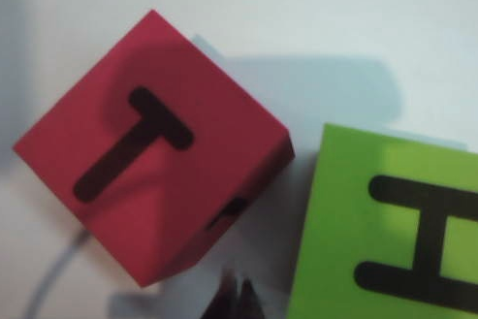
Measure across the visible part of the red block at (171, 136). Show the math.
Physical size ≈ 5.0 cm
Opposite edges: (83, 225), (230, 78)
Size in pixels = √((230 - 83)² + (225 - 78)²) = 208 px
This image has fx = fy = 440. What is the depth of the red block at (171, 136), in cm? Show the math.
Distance = focal length × physical size / size in pixels = 440 × 5.0 / 208 = 10.6 cm
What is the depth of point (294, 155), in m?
0.150
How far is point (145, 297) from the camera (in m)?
0.150
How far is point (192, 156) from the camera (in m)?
0.108
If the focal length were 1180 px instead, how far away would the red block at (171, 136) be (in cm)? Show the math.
Distance = focal length × physical size / size in pixels = 1180 × 5.0 / 208 = 28.4 cm
